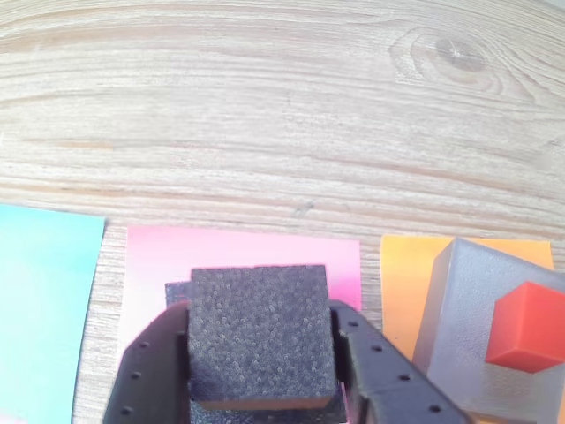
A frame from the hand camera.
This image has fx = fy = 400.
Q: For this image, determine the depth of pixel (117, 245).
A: 20.4 cm
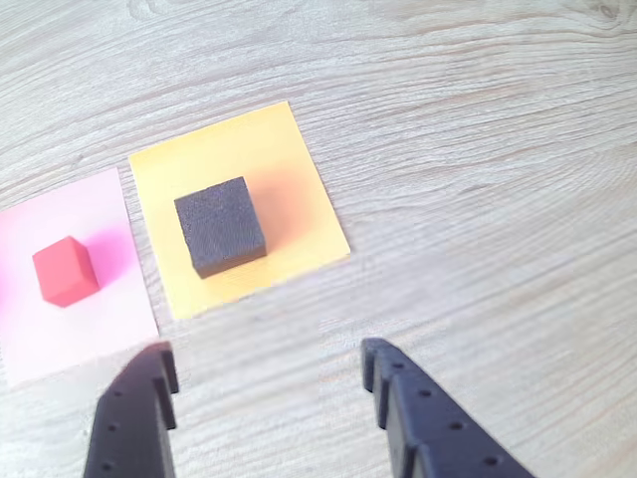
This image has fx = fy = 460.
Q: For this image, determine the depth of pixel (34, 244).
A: 32.1 cm
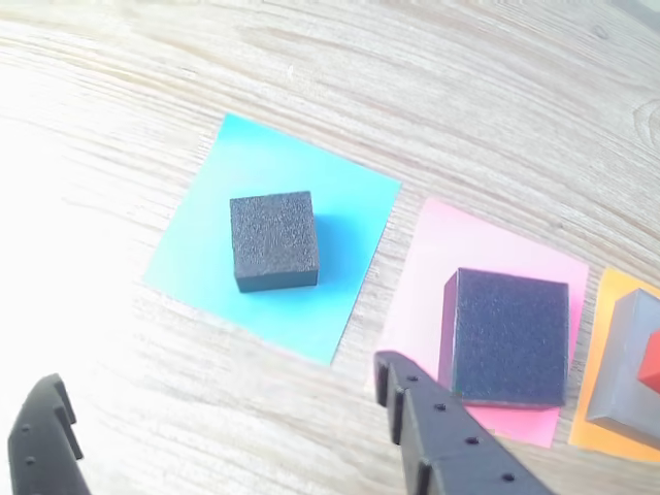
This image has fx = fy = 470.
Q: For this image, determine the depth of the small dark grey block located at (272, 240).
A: 24.9 cm
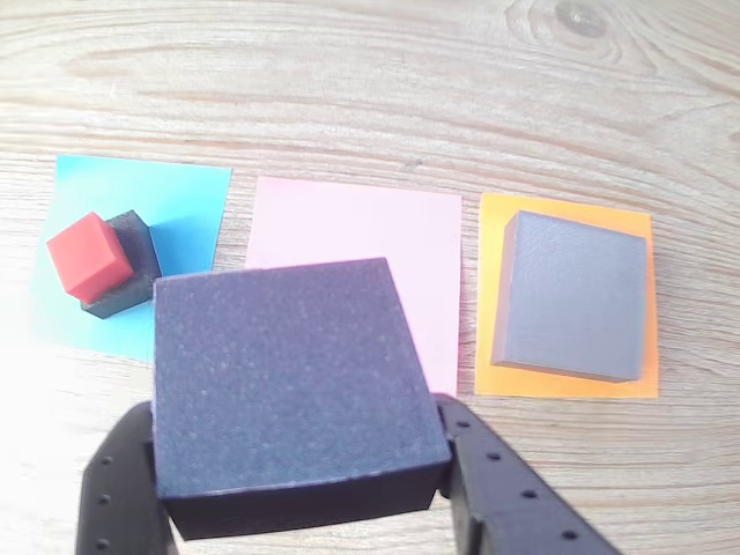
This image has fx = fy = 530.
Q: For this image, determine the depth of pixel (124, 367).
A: 25.5 cm
